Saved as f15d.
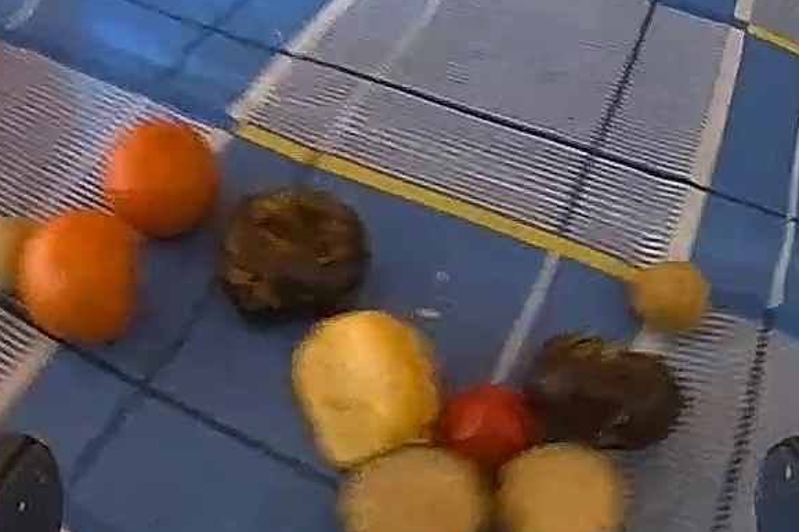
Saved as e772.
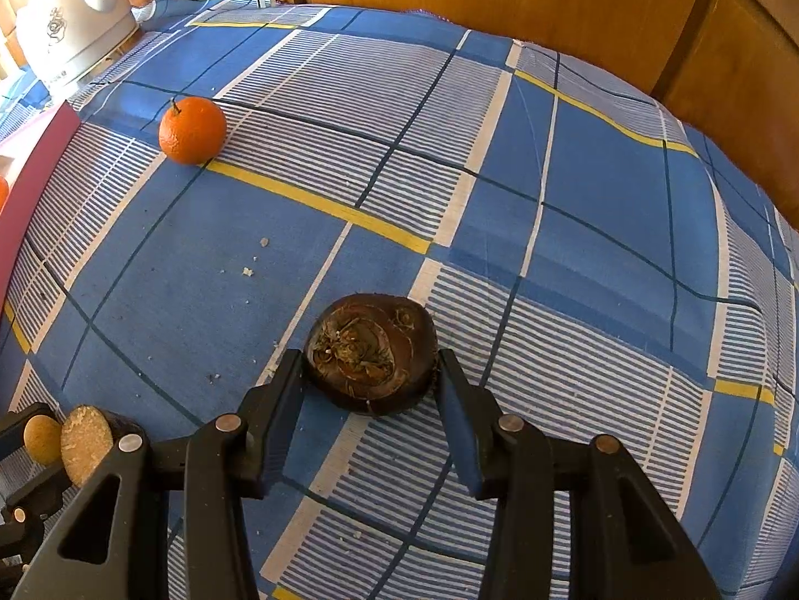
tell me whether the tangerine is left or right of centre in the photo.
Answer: left
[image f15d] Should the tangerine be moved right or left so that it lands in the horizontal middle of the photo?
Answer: right
